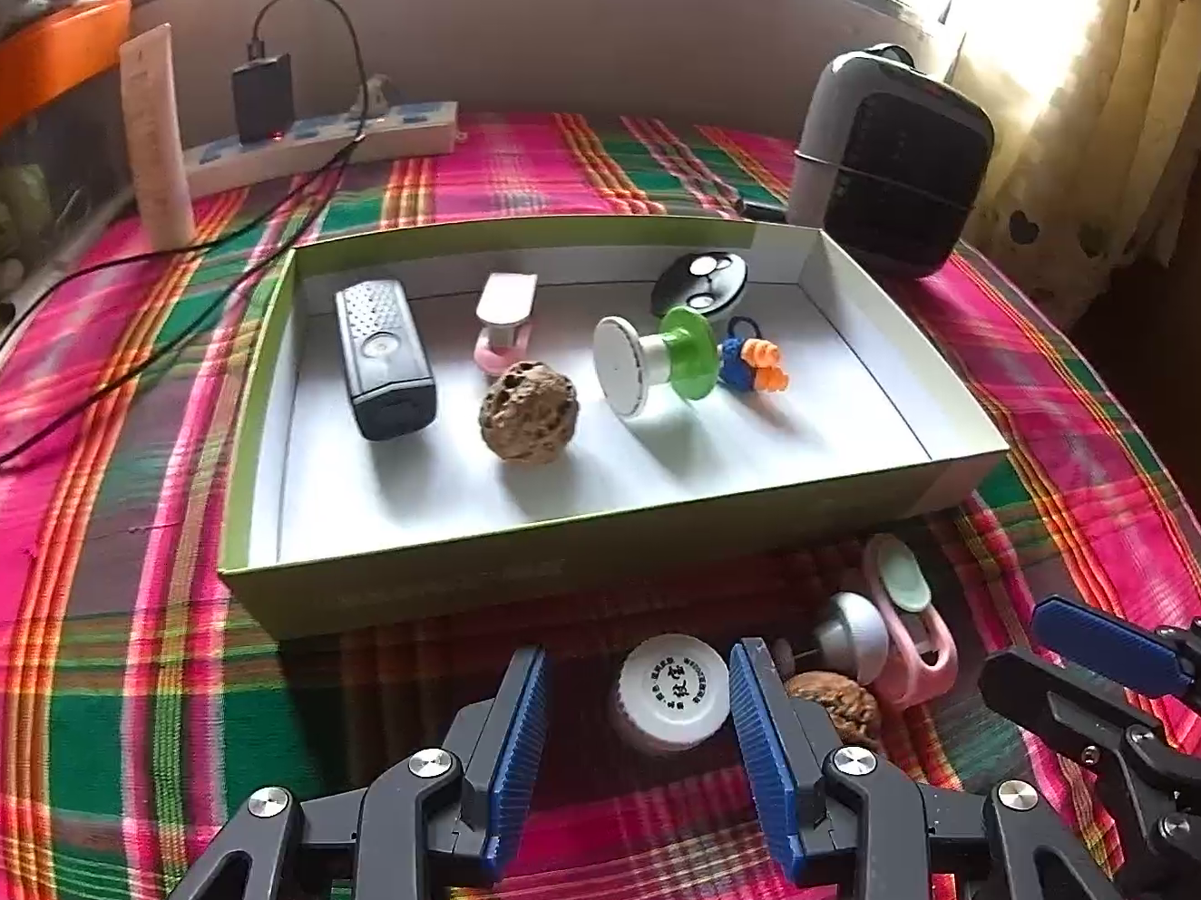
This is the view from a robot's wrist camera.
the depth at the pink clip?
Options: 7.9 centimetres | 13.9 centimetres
13.9 centimetres
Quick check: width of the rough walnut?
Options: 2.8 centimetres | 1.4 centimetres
2.8 centimetres
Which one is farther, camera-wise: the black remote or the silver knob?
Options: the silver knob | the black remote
the black remote
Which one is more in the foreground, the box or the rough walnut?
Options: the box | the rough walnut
the box
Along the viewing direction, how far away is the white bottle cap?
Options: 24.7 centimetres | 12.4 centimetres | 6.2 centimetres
12.4 centimetres
